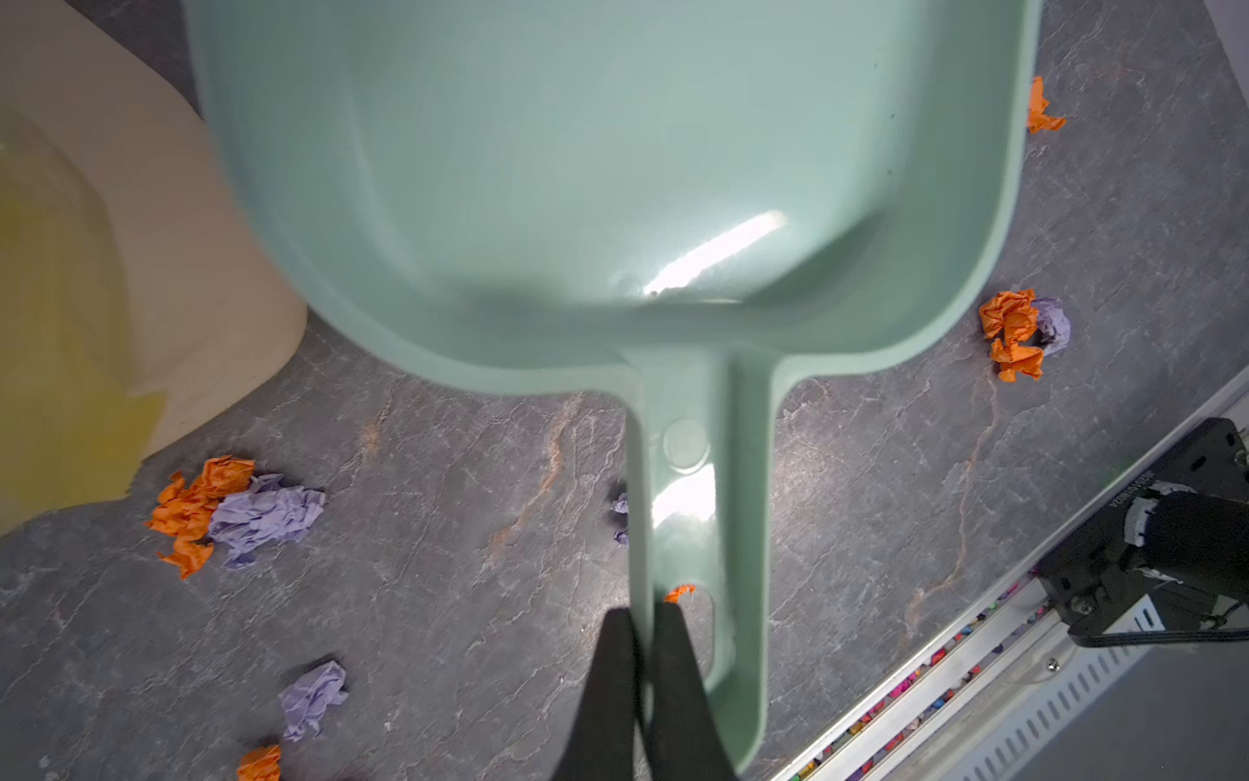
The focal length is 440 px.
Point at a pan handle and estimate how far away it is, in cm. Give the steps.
Position in the image: (700, 424)
Endpoints: (629, 556), (768, 562)
Span in the image = sqrt((768 - 629)^2 + (562 - 556)^2) = 139 px
Physical span ≈ 2.8 cm
Distance = focal length * physical span / span in the image = 440 * 2.8 / 139 = 8.9 cm
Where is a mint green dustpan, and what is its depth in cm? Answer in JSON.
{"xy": [687, 204], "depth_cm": 10.5}
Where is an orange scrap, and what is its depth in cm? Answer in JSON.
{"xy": [184, 513], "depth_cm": 24.9}
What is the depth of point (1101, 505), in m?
0.349
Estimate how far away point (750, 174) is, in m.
0.106
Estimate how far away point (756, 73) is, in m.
0.100
